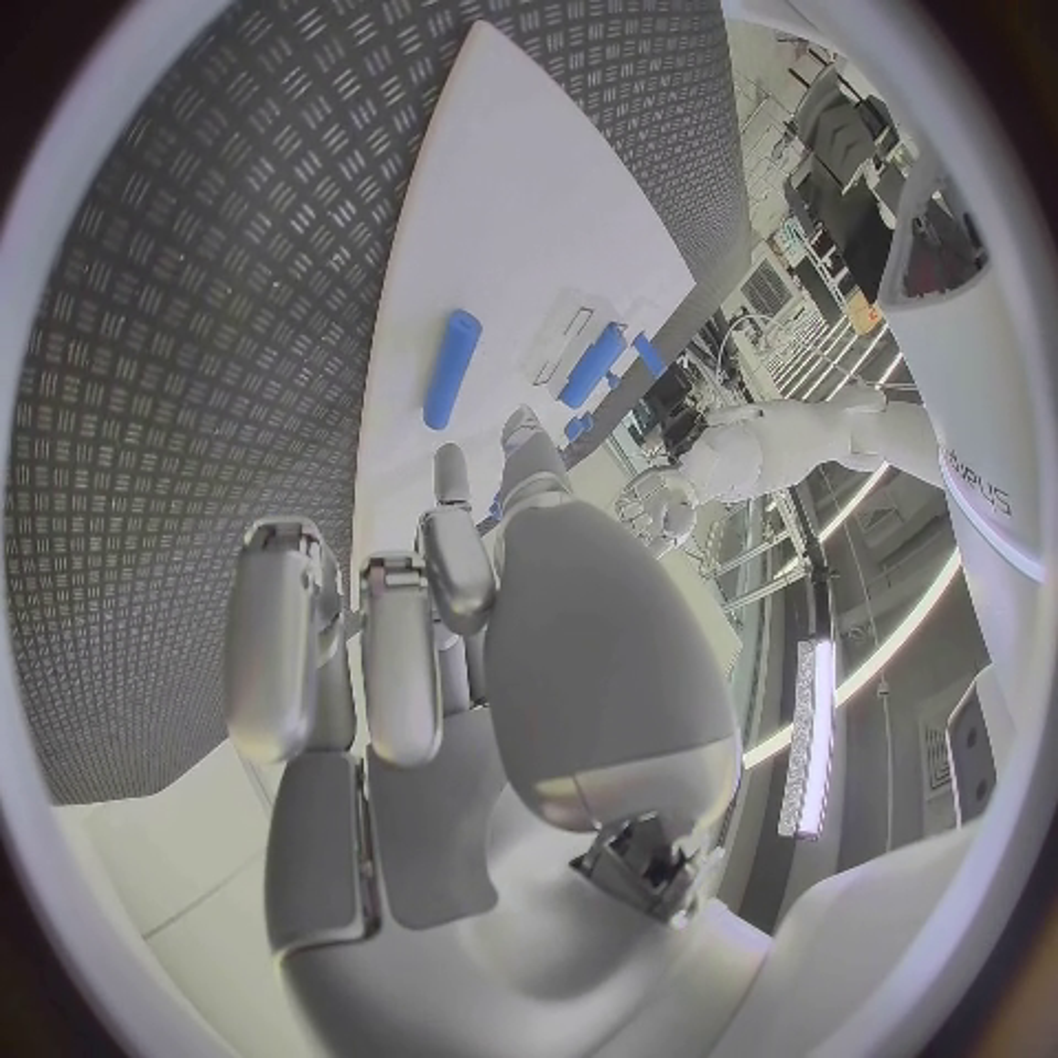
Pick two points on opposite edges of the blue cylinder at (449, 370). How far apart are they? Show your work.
Actual size ≈ 5.2 cm
Edges: (432, 429), (467, 313)
Apparent size = √((467 - 432)² + (429 - 313)²) = 121 px
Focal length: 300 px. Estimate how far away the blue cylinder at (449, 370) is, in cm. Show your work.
Distance = focal length × actual size / apparent size = 300 × 5.2 / 121 = 12.9 cm
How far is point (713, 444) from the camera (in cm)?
37.3
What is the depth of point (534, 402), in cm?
24.3
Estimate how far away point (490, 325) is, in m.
0.136
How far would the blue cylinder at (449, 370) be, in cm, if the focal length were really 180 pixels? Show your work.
Distance = focal length × actual size / apparent size = 180 × 5.2 / 121 = 7.7 cm
